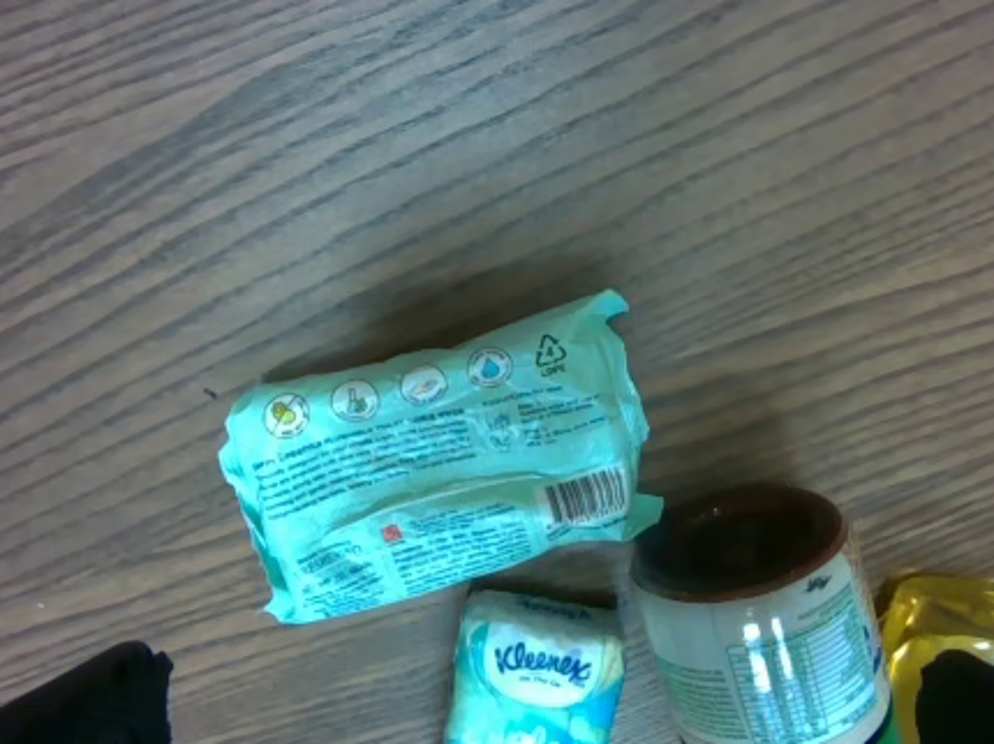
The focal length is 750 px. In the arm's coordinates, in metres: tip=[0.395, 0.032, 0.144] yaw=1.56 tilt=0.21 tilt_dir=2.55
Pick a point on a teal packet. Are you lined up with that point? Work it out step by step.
Teal packet: at (433, 463)
Where the gripper would land: (513, 422)
Offset right in the image ≈ -0.024 m
Offset up in the image ≈ -0.011 m
Image right, in the arm's axes = (cos(yaw), sin(yaw)) = (cos(1.56), sin(1.56)) = (0.011, 1.000)
Image up, in the arm's axes = (-sin(yaw), cos(yaw)) = (-1.000, 0.011)
Move = offset right × image right + offset up × image up = -0.024 × (0.011, 1.000) + (-0.011) × (-1.000, 0.011) = (0.011, -0.024) m
Goal = tip + move = (0.395, 0.032) + (0.011, -0.024) = (0.406, 0.008) m
Length of the move = √(0.011² + (-0.024)²) = 0.026 m
Lined up (within 0.02 m)? 0.026 ≥ 0.02, so no
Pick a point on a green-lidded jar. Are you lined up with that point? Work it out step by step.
Green-lidded jar: at (745, 574)
Where the gripper would land: (513, 422)
Offset right in the image ≈ 0.060 m
Offset up in the image ≈ -0.034 m
Image right, in the arm's axes = (cos(yaw), sin(yaw)) = (cos(1.56), sin(1.56)) = (0.011, 1.000)
Image up, in the arm's axes = (-sin(yaw), cos(yaw)) = (-1.000, 0.011)
Move = offset right × image right + offset up × image up = 0.060 × (0.011, 1.000) + (-0.034) × (-1.000, 0.011) = (0.035, 0.060) m
Goal = tip + move = (0.395, 0.032) + (0.035, 0.060) = (0.430, 0.092) m
Length of the move = √(0.035² + 0.060²) = 0.069 m
Lined up (within 0.02 m)? 0.069 ≥ 0.02, so no
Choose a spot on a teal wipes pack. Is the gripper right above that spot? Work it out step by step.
Teal wipes pack: at (539, 659)
Where the gripper would land: (513, 422)
Offset right in the image ≈ 0.007 m
Offset up in the image ≈ -0.075 m
Image right, in the arm's axes = (cos(yaw), sin(yaw)) = (cos(1.56), sin(1.56)) = (0.011, 1.000)
Image up, in the arm's axes = (-sin(yaw), cos(yaw)) = (-1.000, 0.011)
Move = offset right × image right + offset up × image up = 0.007 × (0.011, 1.000) + (-0.075) × (-1.000, 0.011) = (0.075, 0.006) m
Goal = tip + move = (0.395, 0.032) + (0.075, 0.006) = (0.470, 0.038) m
Length of the move = √(0.075² + 0.006²) = 0.075 m
Lined up (within 0.02 m)? 0.075 ≥ 0.02, so no
